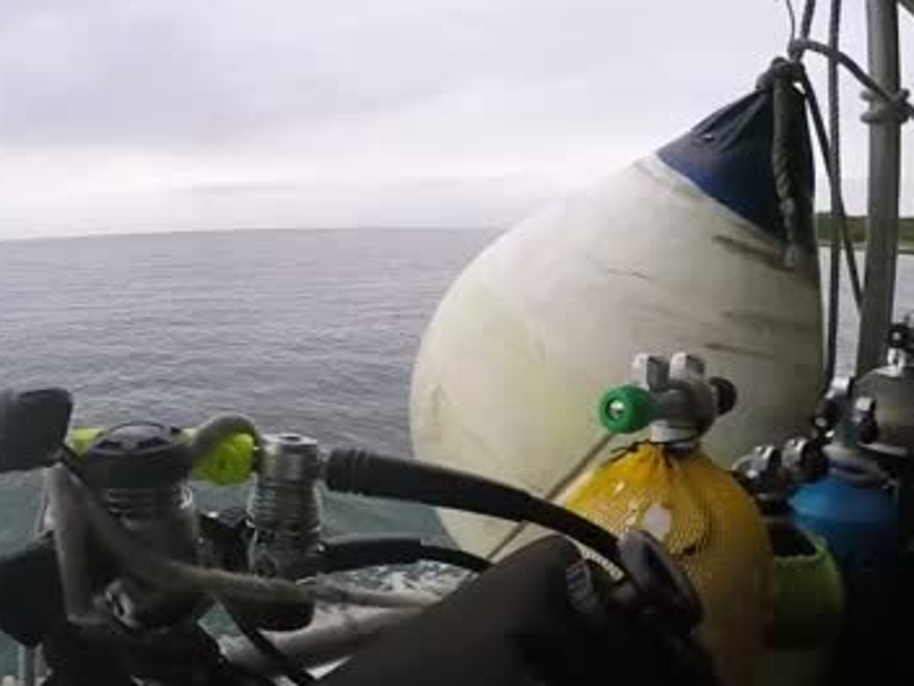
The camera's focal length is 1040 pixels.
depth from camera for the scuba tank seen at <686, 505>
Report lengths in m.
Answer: 1.047 meters
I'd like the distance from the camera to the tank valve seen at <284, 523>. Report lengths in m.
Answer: 0.644 meters
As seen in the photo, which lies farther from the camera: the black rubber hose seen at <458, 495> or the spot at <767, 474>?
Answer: the spot at <767, 474>
